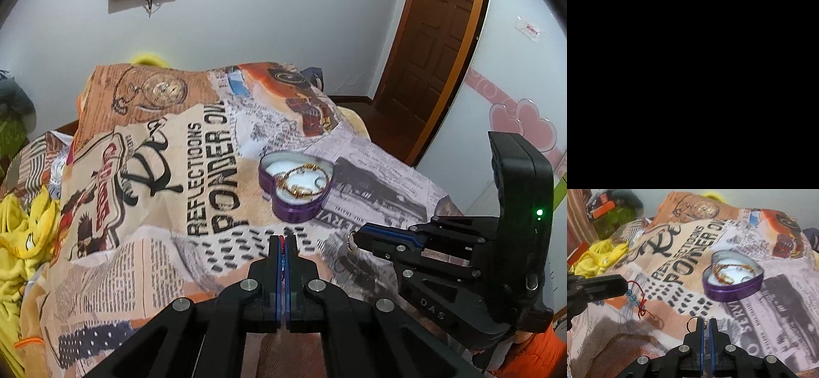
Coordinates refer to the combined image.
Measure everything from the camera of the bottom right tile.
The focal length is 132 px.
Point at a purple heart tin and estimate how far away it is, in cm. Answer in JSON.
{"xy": [733, 290], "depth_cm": 18.4}
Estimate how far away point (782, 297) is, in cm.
19.0
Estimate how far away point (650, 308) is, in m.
0.176
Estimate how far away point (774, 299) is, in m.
0.189
